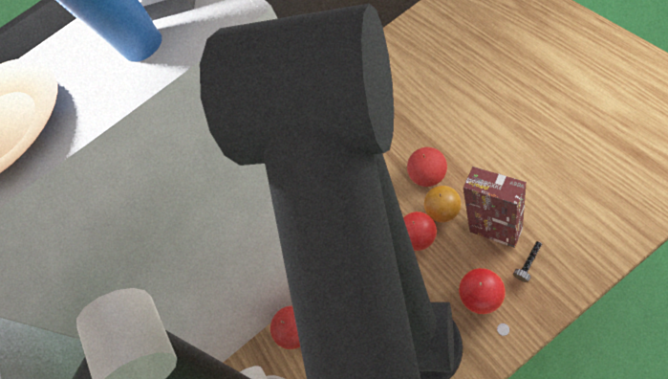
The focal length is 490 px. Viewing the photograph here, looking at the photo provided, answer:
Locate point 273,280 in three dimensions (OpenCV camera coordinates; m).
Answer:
(-0.103, 0.158, 0.849)

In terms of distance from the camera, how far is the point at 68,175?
1.611 feet

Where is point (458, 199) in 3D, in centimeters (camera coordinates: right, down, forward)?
(23.1, 1.9, 89.2)

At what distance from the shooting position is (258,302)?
0.87 metres

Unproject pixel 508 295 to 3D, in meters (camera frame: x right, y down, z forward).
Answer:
(0.304, 0.183, 0.833)

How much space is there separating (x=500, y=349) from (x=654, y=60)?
2.185 feet

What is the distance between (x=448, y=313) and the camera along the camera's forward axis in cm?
73.2

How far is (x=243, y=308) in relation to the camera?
2.790ft

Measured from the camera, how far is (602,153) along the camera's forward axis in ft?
2.95

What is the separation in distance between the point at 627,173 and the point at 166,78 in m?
0.80

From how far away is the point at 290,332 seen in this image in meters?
0.85

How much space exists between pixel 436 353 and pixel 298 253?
45.6 centimetres

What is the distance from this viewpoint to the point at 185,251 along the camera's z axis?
0.67 meters

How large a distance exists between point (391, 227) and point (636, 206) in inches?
23.94

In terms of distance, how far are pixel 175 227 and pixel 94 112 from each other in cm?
18.1

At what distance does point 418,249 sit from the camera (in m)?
0.89

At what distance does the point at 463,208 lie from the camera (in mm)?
933

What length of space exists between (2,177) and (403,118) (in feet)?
2.52
